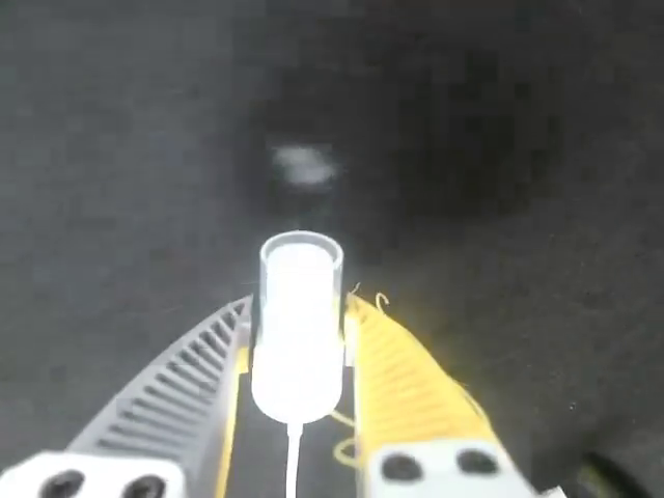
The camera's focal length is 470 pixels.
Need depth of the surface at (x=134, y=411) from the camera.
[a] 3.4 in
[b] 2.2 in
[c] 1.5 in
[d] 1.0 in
[a]
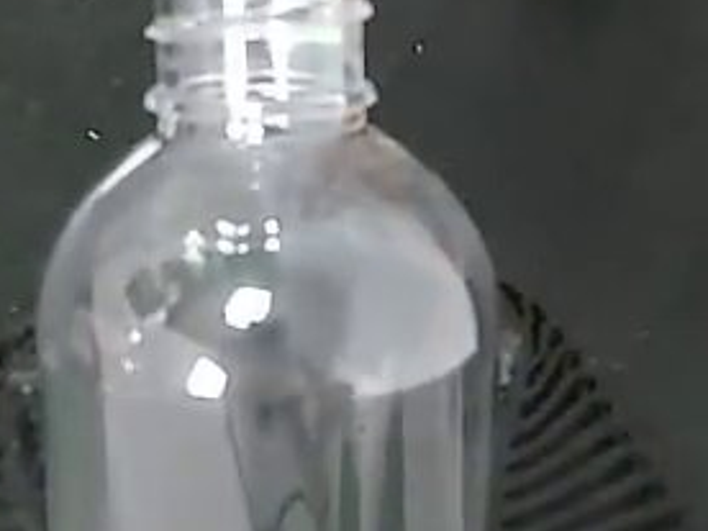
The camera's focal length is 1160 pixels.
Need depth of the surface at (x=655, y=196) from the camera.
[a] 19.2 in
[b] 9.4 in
[b]
